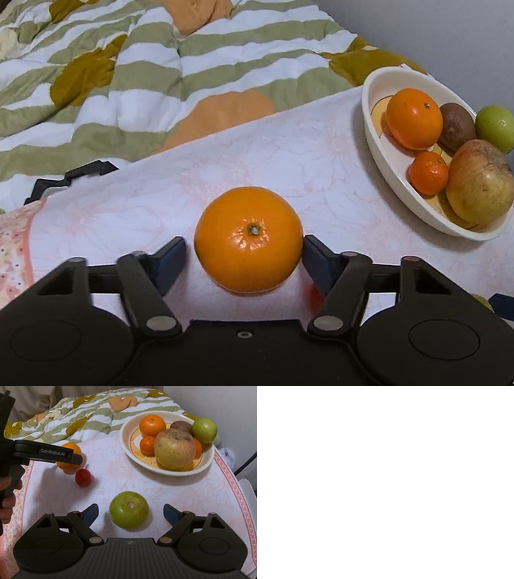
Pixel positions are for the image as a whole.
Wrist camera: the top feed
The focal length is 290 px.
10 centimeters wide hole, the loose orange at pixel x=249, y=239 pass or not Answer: Yes.
